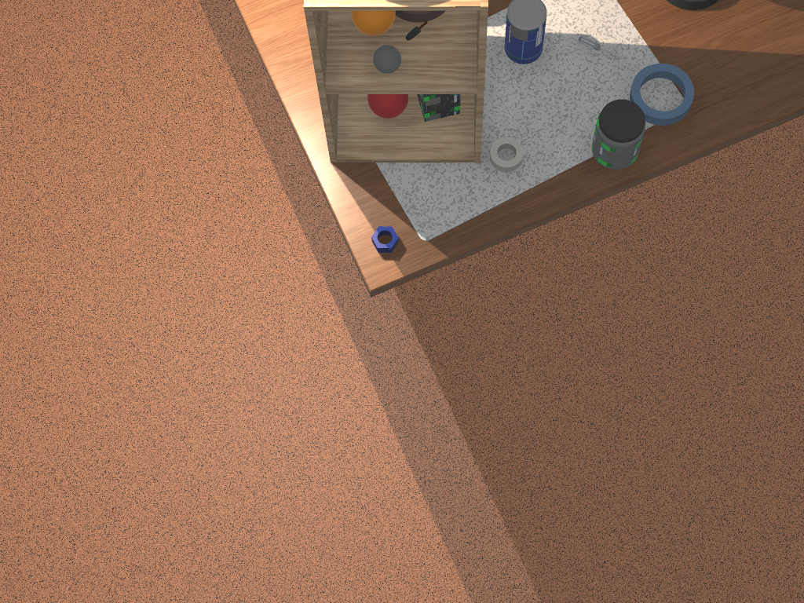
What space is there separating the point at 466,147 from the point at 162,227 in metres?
1.17

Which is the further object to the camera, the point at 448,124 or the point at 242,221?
the point at 242,221

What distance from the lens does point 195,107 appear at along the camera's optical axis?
3540 millimetres

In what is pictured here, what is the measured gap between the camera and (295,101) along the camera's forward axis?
2.53 metres

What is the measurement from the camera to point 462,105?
250.5 cm

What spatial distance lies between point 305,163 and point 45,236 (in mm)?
627

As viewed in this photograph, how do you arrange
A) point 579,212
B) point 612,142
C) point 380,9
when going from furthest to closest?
point 579,212 > point 612,142 > point 380,9

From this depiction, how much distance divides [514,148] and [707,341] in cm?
102.7

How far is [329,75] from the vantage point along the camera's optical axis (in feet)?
7.41

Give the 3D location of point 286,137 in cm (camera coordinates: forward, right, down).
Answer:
(350.7, -27.3, -39.0)

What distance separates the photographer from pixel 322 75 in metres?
2.21

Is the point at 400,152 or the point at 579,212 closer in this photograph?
the point at 400,152

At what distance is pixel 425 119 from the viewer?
2.49 m

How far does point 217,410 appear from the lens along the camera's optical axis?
10.764 ft

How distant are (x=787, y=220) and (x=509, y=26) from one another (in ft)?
3.98

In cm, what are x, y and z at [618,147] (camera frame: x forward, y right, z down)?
(238.3, 34.9, -24.9)

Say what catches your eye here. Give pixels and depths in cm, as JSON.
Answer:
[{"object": "screwdriver", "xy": [593, 45], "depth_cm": 253.6}, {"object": "ball", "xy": [387, 59], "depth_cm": 222.0}]

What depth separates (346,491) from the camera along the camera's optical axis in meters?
3.21
